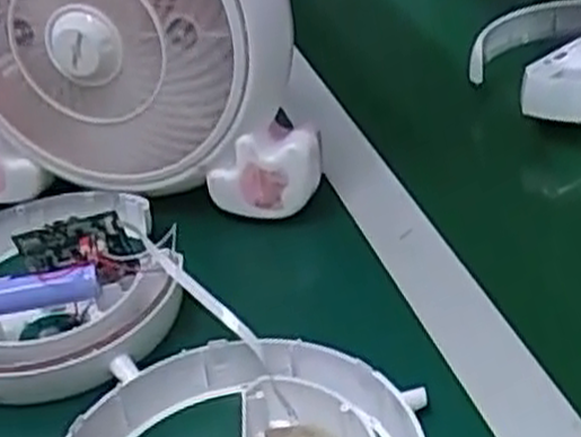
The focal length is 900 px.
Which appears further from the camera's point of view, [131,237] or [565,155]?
[565,155]

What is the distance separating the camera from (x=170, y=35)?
51.8 centimetres

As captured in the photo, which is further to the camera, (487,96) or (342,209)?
(487,96)

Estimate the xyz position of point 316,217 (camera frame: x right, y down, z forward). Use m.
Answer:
(0.016, -0.001, 0.565)

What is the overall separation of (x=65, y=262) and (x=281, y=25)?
0.179 meters

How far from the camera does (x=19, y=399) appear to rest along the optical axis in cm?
46.8

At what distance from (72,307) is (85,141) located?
147 millimetres

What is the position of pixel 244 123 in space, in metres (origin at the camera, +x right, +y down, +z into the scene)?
(-0.027, -0.056, 0.531)

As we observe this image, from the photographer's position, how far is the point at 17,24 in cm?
57.7

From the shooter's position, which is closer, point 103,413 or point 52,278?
point 103,413

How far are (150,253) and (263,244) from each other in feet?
0.338

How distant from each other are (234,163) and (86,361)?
0.162 meters

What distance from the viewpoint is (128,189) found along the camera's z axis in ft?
1.919

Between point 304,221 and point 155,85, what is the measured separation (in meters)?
0.123

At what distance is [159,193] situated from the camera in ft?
1.937

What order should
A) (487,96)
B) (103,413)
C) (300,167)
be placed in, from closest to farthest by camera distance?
(103,413) → (300,167) → (487,96)

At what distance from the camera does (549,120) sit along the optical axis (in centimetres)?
61.8

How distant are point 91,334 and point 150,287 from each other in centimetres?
3.9

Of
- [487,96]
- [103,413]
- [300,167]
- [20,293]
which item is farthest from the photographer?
[487,96]

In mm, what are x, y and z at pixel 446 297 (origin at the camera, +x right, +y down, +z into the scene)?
(106, 54, 605)

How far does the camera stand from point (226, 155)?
554mm

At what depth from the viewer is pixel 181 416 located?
45.6 centimetres

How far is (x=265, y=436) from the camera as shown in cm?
42.9
